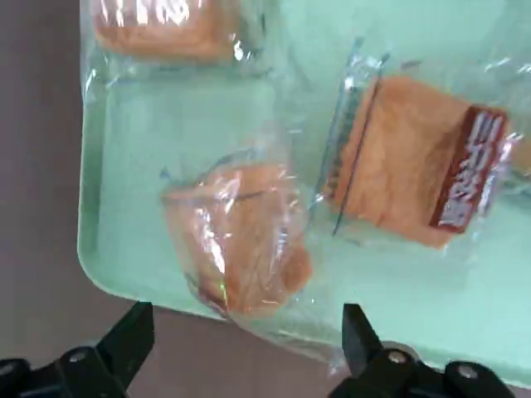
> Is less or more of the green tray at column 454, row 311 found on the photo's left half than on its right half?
less
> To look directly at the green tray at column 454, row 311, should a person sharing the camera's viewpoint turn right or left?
right
